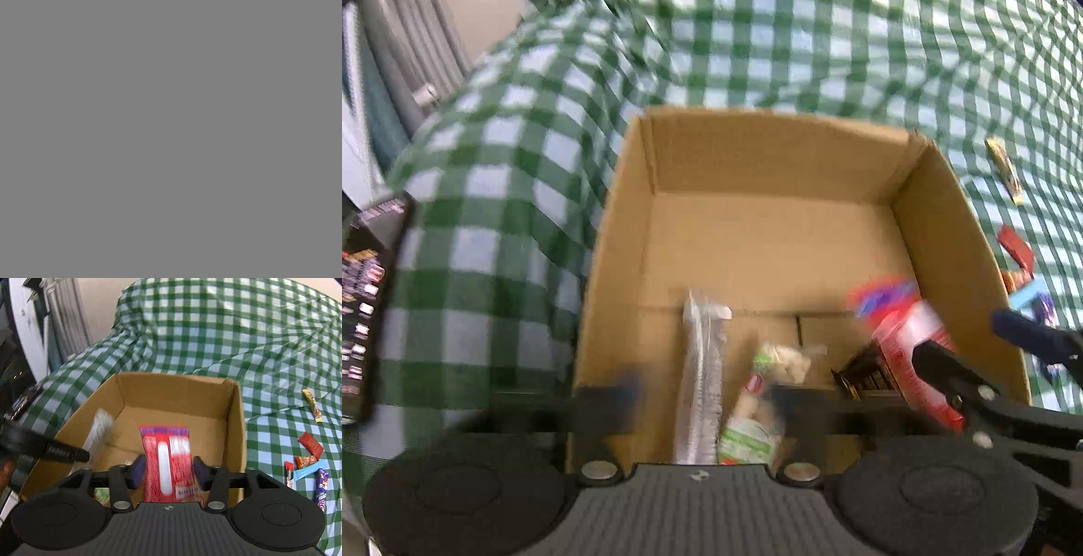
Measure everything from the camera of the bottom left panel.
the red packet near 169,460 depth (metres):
0.138
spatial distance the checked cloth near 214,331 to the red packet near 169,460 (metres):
0.506
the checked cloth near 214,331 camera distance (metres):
0.476
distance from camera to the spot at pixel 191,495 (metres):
0.119
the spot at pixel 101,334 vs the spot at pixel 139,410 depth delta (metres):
0.424
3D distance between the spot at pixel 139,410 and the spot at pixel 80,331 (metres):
0.773
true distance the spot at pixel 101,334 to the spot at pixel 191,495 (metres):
1.024
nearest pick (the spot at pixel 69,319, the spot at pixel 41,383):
spot at pixel 41,383
